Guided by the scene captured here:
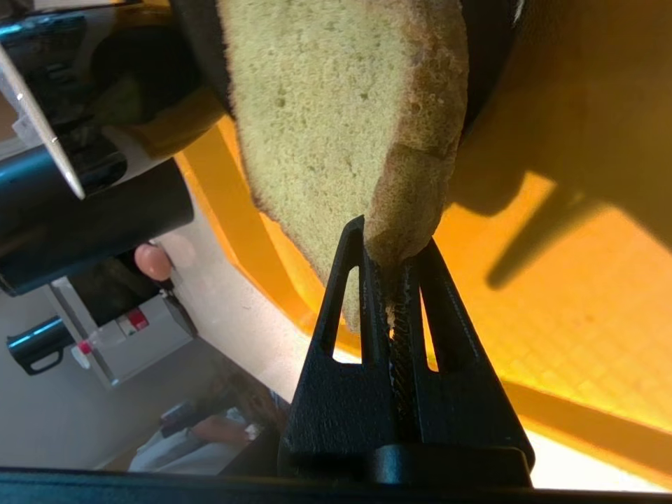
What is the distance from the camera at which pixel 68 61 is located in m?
0.212

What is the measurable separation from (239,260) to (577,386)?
24.5cm

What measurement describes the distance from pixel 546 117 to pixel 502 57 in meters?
0.020

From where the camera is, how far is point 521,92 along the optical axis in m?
0.120

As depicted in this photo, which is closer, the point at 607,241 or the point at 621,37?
the point at 621,37

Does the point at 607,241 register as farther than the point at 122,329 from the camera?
No

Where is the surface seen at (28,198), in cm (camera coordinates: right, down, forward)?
(-27.2, -4.7, 40.1)

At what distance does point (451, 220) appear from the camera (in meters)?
0.167

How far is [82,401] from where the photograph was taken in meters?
1.981

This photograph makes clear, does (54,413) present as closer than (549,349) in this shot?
No

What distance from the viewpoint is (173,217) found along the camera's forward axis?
0.482m

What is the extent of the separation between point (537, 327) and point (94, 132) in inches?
8.66

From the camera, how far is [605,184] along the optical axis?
11.5 centimetres

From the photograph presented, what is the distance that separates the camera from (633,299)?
12.4 cm

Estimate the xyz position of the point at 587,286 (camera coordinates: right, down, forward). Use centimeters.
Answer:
(7.5, 1.0, 13.4)

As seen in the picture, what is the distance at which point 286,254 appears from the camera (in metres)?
0.333

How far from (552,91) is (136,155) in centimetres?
21.4

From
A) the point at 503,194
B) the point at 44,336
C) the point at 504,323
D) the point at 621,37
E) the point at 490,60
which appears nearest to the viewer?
the point at 621,37

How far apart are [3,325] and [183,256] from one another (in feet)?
5.773

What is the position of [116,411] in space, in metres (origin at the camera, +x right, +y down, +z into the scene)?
(-0.971, 0.709, 2.005)

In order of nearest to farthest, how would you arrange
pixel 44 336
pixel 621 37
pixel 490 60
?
pixel 621 37, pixel 490 60, pixel 44 336

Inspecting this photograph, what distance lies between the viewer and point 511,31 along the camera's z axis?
0.376ft

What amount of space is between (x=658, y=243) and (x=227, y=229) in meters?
0.276
